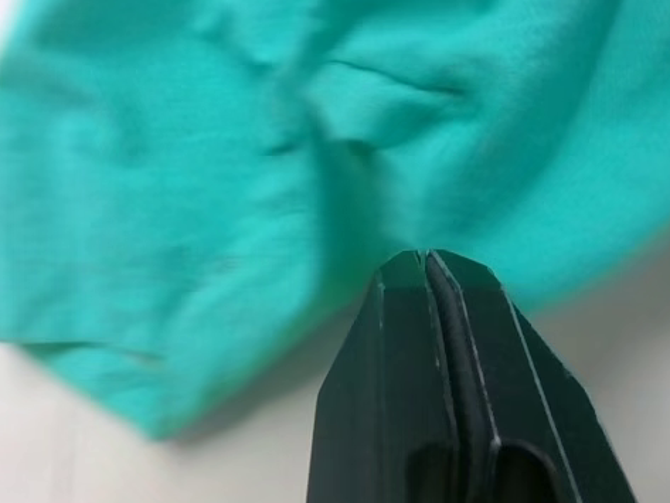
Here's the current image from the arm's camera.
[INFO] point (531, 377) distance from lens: 64 mm
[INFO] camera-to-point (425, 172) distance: 105 mm
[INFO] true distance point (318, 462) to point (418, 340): 18 mm
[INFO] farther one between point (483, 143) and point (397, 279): point (483, 143)
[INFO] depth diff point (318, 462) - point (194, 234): -96 mm
